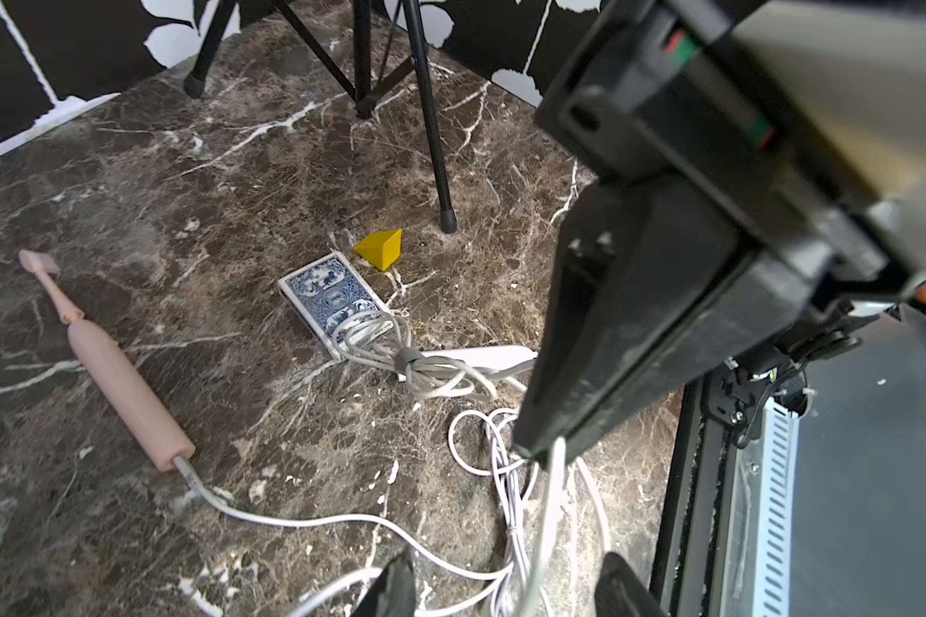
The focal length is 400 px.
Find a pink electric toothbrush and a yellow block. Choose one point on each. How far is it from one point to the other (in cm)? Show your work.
Pink electric toothbrush: pixel (143, 413), depth ≈ 29.6 cm
Yellow block: pixel (380, 247), depth ≈ 40.1 cm
Difference in the image plane ≈ 20.1 cm
Depth difference = 40.1 − 29.6 = 10.5 cm
Straight-line distance = √(difference in the image plane² + depth difference²) = √(20.1² + 10.5²) = 22.7 cm
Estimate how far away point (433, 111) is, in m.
0.398
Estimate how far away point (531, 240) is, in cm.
50.3
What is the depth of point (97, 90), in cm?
44.2
